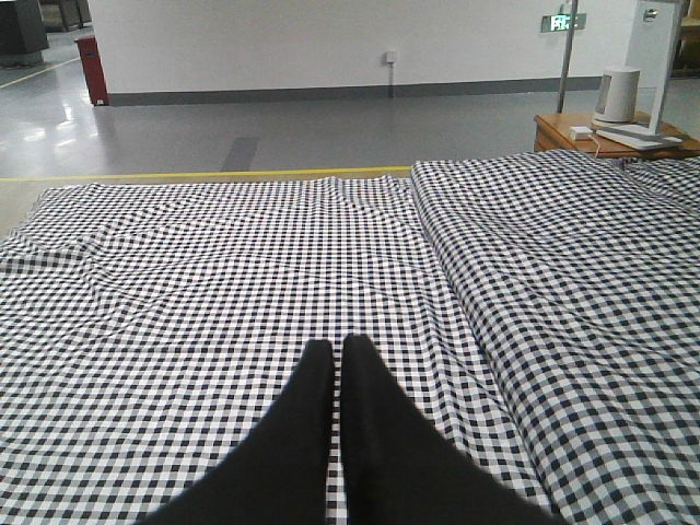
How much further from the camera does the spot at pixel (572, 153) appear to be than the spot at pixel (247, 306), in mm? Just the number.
432
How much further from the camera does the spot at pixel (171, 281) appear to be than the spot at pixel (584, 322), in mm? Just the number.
286
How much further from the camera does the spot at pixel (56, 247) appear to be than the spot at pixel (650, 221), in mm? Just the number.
159
